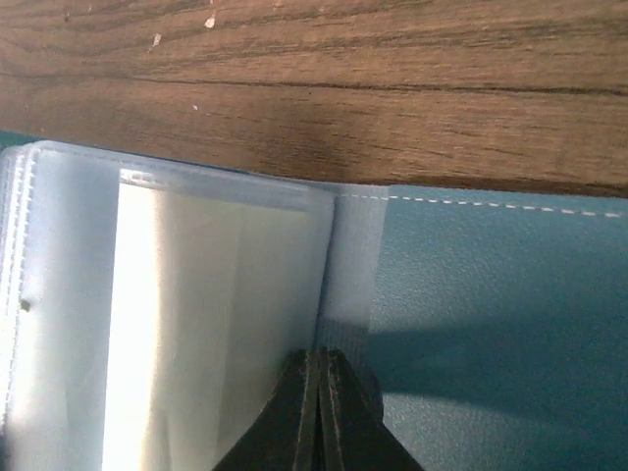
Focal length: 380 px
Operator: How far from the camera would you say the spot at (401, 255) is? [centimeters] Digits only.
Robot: 8.9
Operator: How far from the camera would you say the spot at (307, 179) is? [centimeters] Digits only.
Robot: 10.8
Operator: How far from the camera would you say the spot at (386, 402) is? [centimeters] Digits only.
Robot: 9.0
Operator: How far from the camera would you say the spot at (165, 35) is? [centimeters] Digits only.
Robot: 15.1
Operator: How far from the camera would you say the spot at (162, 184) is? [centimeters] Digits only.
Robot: 7.8
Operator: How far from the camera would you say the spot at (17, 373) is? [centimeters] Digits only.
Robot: 7.2
